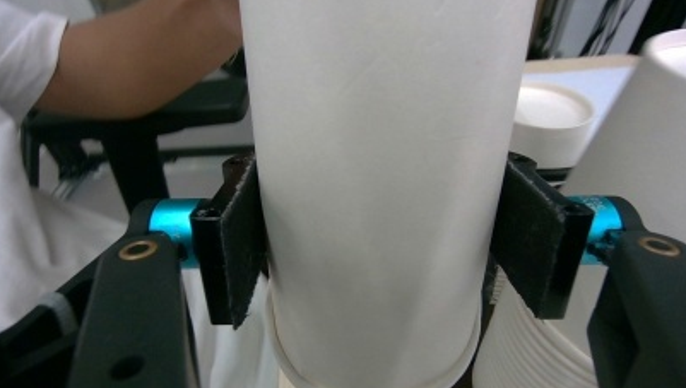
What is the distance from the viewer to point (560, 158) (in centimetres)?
17.9

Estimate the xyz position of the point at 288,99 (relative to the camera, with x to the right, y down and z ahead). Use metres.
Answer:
(-0.011, -0.018, 0.073)

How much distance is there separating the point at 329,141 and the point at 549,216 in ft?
0.158

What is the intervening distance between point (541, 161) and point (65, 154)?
173.8 centimetres

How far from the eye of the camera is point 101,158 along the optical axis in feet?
5.105

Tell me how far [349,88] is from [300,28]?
0.045 ft

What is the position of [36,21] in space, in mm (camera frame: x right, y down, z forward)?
(-254, -144, 309)

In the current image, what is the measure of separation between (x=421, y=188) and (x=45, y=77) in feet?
1.219

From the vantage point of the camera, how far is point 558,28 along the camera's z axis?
178.5 centimetres

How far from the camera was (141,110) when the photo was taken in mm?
371

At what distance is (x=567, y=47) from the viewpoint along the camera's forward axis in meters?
1.818

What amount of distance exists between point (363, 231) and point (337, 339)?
0.102ft

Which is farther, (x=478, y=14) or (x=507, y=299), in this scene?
(x=507, y=299)

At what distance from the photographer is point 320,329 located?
9.2 centimetres

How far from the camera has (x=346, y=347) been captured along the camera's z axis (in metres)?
0.092

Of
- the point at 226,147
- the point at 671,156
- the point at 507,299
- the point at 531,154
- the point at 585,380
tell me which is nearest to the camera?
the point at 671,156

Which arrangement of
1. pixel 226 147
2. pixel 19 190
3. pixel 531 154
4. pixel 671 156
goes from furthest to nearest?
pixel 226 147 > pixel 19 190 > pixel 531 154 > pixel 671 156

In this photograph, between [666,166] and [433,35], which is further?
[666,166]

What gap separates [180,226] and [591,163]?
116 millimetres

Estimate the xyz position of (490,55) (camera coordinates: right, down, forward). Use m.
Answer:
(0.027, -0.025, 0.068)

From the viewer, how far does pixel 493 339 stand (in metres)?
0.174

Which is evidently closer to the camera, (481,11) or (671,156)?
(481,11)

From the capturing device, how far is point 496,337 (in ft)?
0.559
